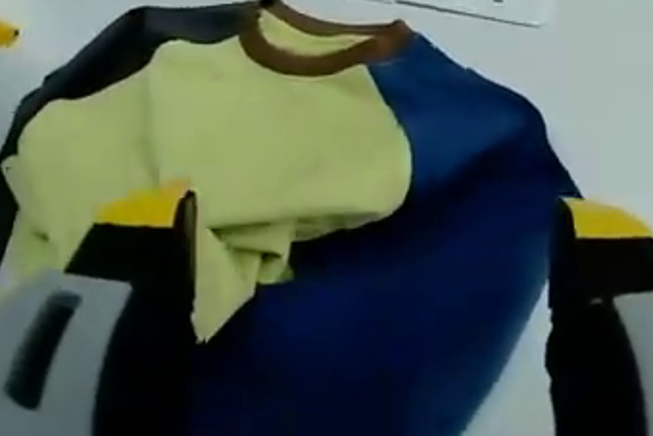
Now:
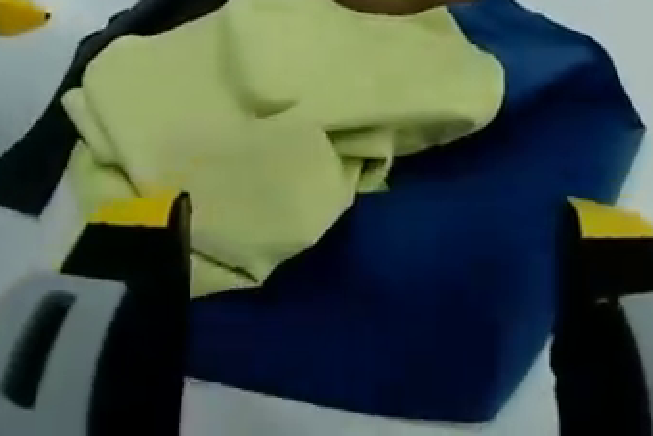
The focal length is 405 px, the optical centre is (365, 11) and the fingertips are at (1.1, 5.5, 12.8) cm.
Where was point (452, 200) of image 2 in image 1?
[359, 288]
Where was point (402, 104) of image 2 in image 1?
[301, 192]
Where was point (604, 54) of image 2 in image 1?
[536, 117]
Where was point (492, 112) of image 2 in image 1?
[399, 199]
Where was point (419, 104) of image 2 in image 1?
[319, 192]
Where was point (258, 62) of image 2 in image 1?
[170, 135]
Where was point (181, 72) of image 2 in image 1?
[103, 140]
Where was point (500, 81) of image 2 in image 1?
[407, 163]
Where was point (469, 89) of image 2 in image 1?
[373, 175]
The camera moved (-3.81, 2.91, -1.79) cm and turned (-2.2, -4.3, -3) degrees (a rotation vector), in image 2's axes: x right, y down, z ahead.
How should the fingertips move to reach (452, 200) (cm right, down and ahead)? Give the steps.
Match in image 1: (359, 288)
Lens distortion: too large to triangulate
Depth by eye ≈ 17.0 cm
Right of the camera ≈ 4.0 cm
Down from the camera ≈ 8.7 cm
From the fingertips = (right, down, depth) − fingertips = (4.0, 8.7, 17.0) − (1.1, 5.5, 12.8) = (2.9, 3.2, 4.2) cm
Is that point where the fingertips would close? no
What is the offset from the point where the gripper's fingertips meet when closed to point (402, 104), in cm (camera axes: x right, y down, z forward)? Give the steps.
Match in image 1: (301, 192)
Lens distortion: too large to triangulate
Depth by eye ≈ 17.8 cm
Right of the camera = (x − centre x) × depth ÷ focal length = (402 − 365) × 17.8 ÷ 405 = 1.6 cm
Down from the camera = (y − centre y) × depth ÷ focal length = (104 − 11) × 17.8 ÷ 405 = 4.1 cm
From the fingertips = (right, down, depth) − fingertips = (1.6, 4.1, 17.8) − (1.1, 5.5, 12.8) = (0.5, -1.4, 5.0) cm
Is that point where the fingertips would close? no
